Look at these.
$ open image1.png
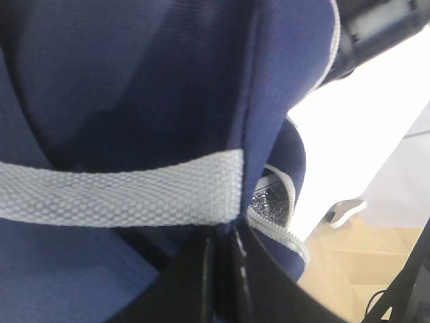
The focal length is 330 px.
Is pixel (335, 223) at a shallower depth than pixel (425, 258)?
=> no
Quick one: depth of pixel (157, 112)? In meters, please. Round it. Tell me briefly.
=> The scene depth at pixel (157, 112) is 0.12 metres.
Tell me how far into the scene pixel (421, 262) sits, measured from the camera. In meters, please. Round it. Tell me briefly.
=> The camera is separated from pixel (421, 262) by 0.50 metres.
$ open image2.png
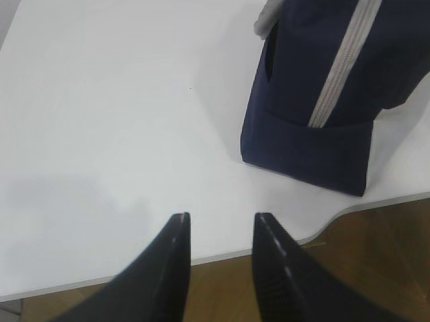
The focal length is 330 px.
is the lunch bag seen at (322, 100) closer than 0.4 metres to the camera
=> yes
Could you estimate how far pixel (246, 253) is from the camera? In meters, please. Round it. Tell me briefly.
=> The z-distance from the camera to pixel (246, 253) is 0.34 metres.
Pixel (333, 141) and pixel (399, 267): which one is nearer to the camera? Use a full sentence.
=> For pixel (333, 141) versus pixel (399, 267), closer to the camera is pixel (333, 141).
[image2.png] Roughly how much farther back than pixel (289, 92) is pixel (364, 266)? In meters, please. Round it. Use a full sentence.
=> The additional distance from the camera to pixel (364, 266), beyond pixel (289, 92), is 0.81 metres.
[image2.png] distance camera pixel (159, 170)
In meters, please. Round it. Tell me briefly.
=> The distance between the lens and pixel (159, 170) is 0.40 metres.
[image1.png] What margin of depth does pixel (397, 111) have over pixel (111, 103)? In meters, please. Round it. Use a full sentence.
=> Pixel (397, 111) is more remote from the camera than pixel (111, 103) by 0.40 metres.
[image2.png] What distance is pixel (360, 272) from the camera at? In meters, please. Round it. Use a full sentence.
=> Relative to the camera, pixel (360, 272) sits at a depth of 1.08 metres.
